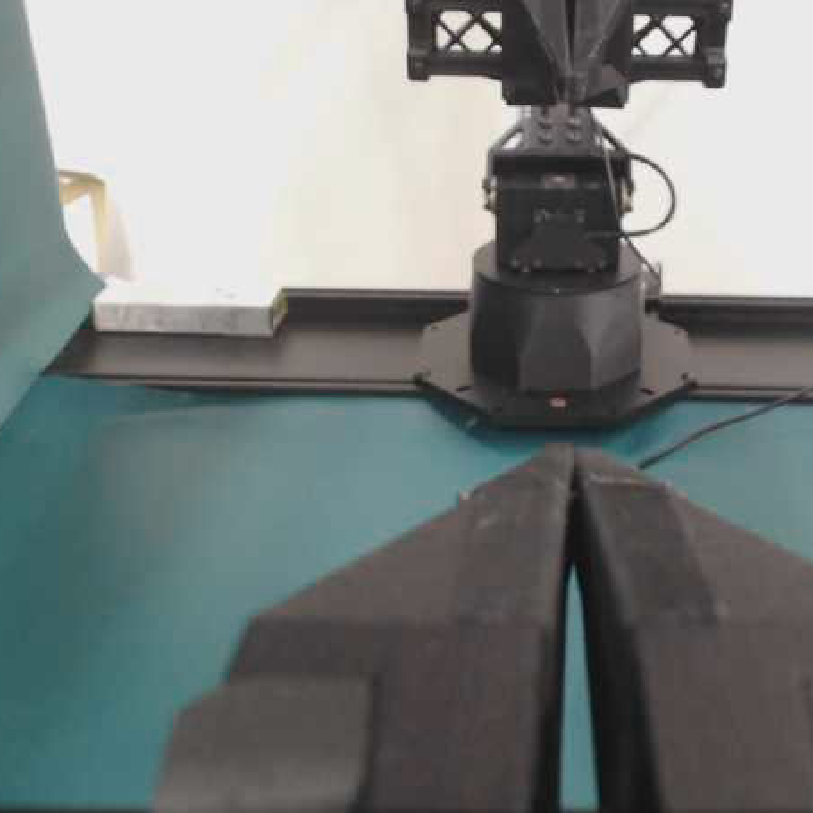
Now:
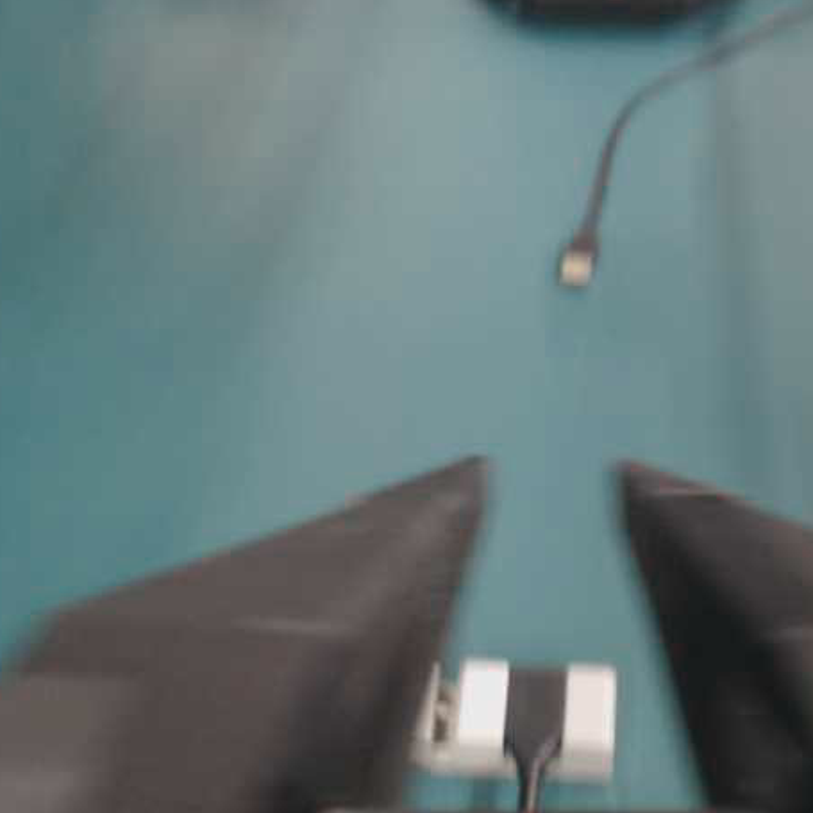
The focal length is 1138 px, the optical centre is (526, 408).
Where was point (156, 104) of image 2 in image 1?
[173, 504]
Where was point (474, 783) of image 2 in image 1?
out of view
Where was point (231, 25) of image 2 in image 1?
[241, 434]
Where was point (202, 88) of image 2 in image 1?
[215, 490]
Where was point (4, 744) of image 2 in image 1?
on the gripper
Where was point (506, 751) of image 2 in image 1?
out of view
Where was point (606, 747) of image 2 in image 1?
out of view
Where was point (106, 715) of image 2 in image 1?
on the gripper
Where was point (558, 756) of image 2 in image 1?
out of view
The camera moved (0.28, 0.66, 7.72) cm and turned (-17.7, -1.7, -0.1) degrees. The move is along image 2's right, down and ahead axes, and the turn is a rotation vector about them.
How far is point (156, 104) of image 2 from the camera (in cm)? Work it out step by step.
In image 1: (173, 504)
Lens distortion: small
With the camera's turn undone = (173, 504) rotated by (17.7, 1.7, 0.1) degrees = (203, 148)
Disparity in x = 203 - 156 = 47 px
Pixels from centre = 203 - 526 = -323 px
Depth = (focal length * move right - pixels from centre * move ahead) / disparity = (1138 * 0.28 - (-323) * 7.72) / 47 = (318.64 - (-2493.56)) / 47 = 2812.2 / 47 = 59.8 cm
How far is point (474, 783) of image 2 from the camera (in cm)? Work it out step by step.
In image 1: out of view, so can't triangulate
Depth by eye ≈ 33.9 cm
